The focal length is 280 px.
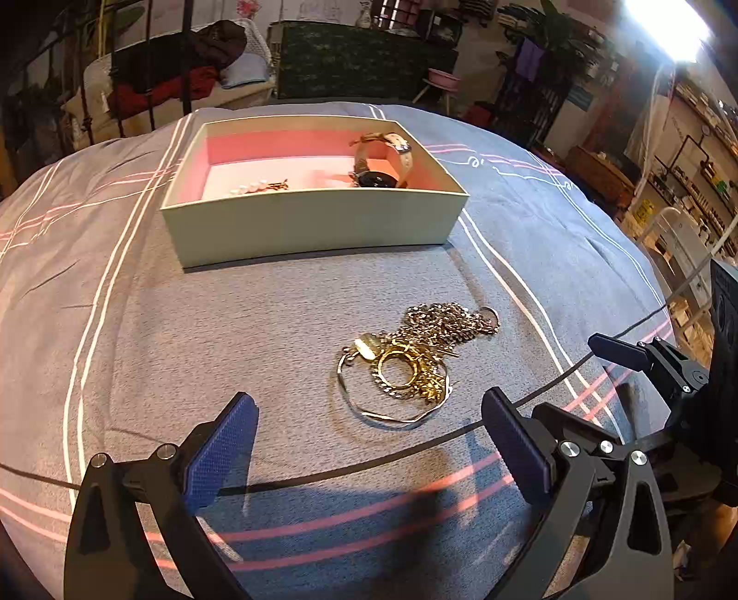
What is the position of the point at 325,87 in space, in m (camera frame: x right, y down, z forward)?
(-0.371, -1.909, 1.850)

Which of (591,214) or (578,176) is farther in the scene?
(578,176)

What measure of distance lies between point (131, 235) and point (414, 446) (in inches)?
10.47

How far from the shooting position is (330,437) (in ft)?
0.380

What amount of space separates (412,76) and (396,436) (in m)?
3.117

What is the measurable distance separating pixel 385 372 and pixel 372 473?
0.052 metres

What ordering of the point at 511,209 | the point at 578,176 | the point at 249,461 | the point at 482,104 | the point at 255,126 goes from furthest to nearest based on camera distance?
the point at 482,104
the point at 578,176
the point at 511,209
the point at 255,126
the point at 249,461

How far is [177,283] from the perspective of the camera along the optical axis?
148mm

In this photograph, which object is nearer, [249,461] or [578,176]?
[249,461]

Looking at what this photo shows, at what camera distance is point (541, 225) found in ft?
0.919

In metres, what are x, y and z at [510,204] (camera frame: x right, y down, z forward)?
(0.166, -0.125, 0.287)

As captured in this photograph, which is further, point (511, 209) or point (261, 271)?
point (511, 209)

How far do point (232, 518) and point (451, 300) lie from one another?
175 mm

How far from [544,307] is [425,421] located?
140mm

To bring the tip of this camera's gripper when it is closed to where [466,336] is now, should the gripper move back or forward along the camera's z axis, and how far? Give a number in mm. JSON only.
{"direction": "forward", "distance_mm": 36}

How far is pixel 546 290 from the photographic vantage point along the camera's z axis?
0.207 metres

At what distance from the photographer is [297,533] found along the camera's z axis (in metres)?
0.085

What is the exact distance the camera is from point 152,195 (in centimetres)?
20.9

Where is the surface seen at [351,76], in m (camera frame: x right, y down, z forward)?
(-0.150, -2.065, 1.856)

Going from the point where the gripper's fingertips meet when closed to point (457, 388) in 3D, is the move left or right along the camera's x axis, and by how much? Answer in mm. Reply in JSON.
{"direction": "right", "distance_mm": 48}

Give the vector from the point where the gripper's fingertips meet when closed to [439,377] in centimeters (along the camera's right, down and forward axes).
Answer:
(3.8, 0.1, 1.6)

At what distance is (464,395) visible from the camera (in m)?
0.142

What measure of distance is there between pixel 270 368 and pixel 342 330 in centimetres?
4.3

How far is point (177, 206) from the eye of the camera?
120 mm

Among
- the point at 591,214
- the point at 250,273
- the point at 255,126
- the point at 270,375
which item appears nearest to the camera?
the point at 270,375

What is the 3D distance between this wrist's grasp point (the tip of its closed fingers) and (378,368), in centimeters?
1.3

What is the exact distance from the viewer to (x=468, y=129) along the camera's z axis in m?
0.428
